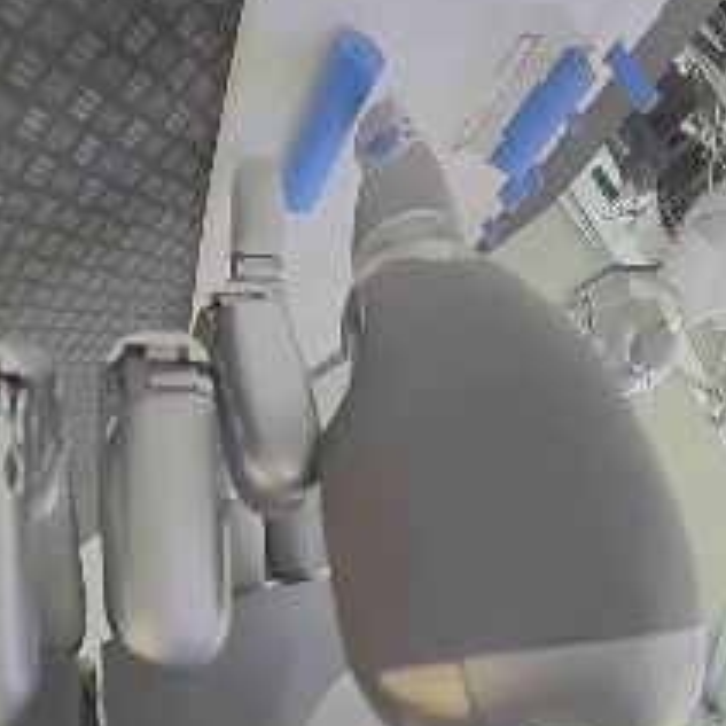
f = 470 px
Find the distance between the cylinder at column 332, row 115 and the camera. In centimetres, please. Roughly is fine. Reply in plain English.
The range from the camera to the cylinder at column 332, row 115 is 12 centimetres.
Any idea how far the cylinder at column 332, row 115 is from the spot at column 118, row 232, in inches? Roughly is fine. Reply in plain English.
Between the cylinder at column 332, row 115 and the spot at column 118, row 232, the distance is 3 inches.
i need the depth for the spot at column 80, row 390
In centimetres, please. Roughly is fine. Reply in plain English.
Relative to the camera, the spot at column 80, row 390 sits at a depth of 18 centimetres.
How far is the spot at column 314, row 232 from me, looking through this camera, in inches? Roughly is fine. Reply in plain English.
The range from the camera to the spot at column 314, row 232 is 8 inches.
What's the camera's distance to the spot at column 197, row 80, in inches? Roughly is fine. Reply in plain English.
Looking through the camera, the spot at column 197, row 80 is about 4 inches away.
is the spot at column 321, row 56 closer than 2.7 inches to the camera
no
